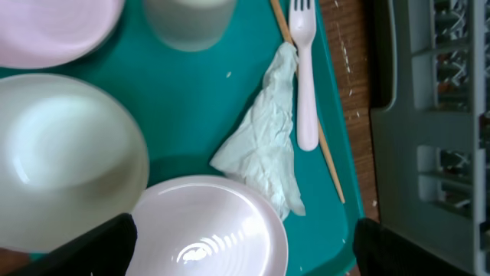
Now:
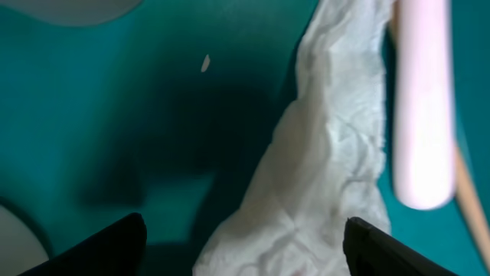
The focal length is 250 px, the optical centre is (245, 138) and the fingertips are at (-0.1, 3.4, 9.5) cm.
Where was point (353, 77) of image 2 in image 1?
[282, 88]
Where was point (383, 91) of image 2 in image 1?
[292, 96]
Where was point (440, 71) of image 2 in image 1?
[311, 91]
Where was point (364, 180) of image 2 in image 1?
[284, 131]
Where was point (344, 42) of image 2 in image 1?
[280, 75]
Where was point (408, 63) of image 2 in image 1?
[301, 86]
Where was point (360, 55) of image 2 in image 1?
[285, 81]
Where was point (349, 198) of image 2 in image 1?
[278, 137]
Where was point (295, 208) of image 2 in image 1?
[257, 138]
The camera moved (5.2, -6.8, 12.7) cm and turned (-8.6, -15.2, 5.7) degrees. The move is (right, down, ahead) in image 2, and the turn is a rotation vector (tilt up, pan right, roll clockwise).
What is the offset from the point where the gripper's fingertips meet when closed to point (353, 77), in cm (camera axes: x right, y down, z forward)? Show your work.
In image 1: (282, 88)
Lens distortion: small
Corrected for the turn = (282, 88) rotated by (8.6, 15.2, -5.7) degrees = (350, 34)
Parallax in y = 34 − 77 = -43 px
Pixels from centre = 34 − 138 = -104 px
Depth = (focal length × move down − pixels from centre × move ahead) ÷ parallax = (250 × (-6.8) − (-104) × 12.7) ÷ (-43) = (-1700 − (-1320.8)) ÷ (-43) = -379.2 ÷ (-43) = 8.8 cm
Right of the camera = (x − centre x) × depth ÷ focal length = (353 − 245) × 8.8 ÷ 250 = 3.8 cm
Down from the camera = (y − centre y) × depth ÷ focal length = (77 − 138) × 8.8 ÷ 250 = -2.1 cm
From the fingertips = (right, down, depth) − fingertips = (3.8, -2.1, 8.8) − (-0.1, 3.4, 9.5) = (3.9, -5.5, -0.7) cm
Between the fingers? no
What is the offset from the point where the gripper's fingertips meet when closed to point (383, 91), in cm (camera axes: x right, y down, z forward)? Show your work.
In image 1: (292, 96)
Lens distortion: small
Corrected for the turn = (292, 96) rotated by (8.6, 15.2, -5.7) degrees = (363, 41)
Parallax in y = 41 − 91 = -50 px
Pixels from centre = 41 − 138 = -97 px
Depth = (focal length × move down − pixels from centre × move ahead) ÷ parallax = (250 × (-6.8) − (-97) × 12.7) ÷ (-50) = (-1700 − (-1231.9)) ÷ (-50) = -468.1 ÷ (-50) = 9.4 cm
Right of the camera = (x − centre x) × depth ÷ focal length = (383 − 245) × 9.4 ÷ 250 = 5.2 cm
Down from the camera = (y − centre y) × depth ÷ focal length = (91 − 138) × 9.4 ÷ 250 = -1.8 cm
From the fingertips = (right, down, depth) − fingertips = (5.2, -1.8, 9.4) − (-0.1, 3.4, 9.5) = (5.3, -5.2, -0.1) cm
Between the fingers? no
